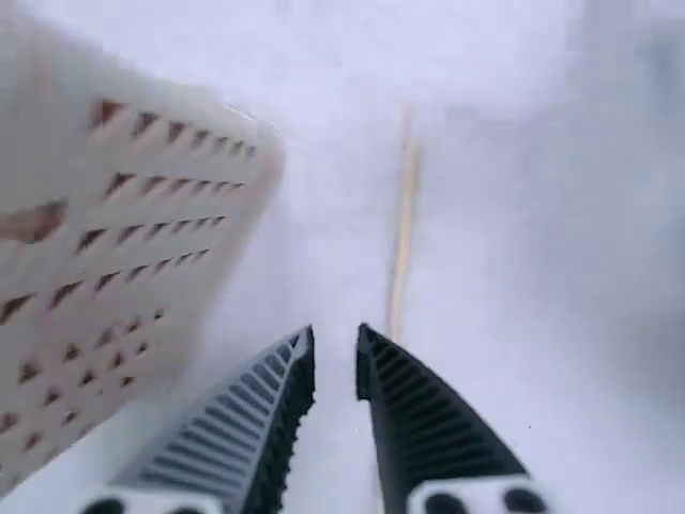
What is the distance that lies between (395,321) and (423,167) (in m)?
0.075

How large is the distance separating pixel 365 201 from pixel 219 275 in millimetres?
80

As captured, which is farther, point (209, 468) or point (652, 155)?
point (652, 155)

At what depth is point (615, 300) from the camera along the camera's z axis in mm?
214

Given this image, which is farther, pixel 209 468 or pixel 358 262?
pixel 358 262

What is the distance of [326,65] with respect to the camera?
23.6 centimetres

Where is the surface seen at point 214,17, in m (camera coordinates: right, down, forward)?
(-0.065, -0.123, 0.246)

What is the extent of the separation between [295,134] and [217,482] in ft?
0.616

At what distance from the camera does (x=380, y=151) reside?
233 mm

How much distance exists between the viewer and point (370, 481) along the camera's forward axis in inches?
9.73

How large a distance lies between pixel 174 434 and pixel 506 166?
0.603 feet

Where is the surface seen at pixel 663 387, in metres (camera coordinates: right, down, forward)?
(0.141, 0.056, 0.213)

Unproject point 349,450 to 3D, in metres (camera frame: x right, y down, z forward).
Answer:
(0.003, 0.098, 0.249)

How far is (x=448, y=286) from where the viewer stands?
0.229 meters

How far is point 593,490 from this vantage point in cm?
22.3

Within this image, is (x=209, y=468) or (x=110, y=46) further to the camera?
(x=110, y=46)

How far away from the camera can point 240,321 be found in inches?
9.98

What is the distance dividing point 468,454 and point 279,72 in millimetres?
207

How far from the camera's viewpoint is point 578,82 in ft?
0.701

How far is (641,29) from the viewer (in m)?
0.207

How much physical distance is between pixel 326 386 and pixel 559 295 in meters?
0.120
